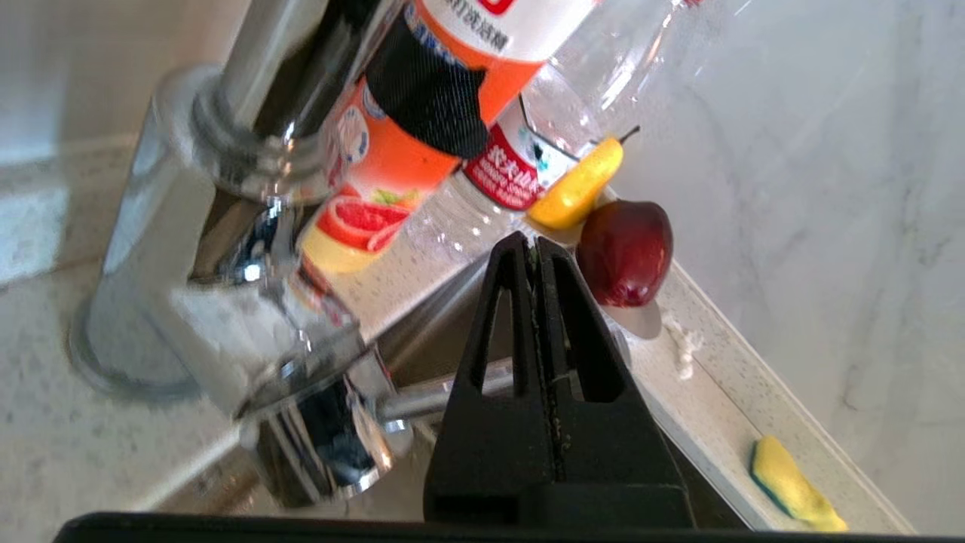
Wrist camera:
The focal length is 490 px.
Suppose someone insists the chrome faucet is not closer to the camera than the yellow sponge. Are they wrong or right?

wrong

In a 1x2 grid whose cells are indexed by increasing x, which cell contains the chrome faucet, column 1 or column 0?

column 0

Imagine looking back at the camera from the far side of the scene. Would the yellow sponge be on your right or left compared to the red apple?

left

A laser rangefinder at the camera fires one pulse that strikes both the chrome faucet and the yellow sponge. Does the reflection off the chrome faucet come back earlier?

yes

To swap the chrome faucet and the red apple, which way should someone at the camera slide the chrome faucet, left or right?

right

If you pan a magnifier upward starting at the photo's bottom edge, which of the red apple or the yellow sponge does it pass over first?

the yellow sponge

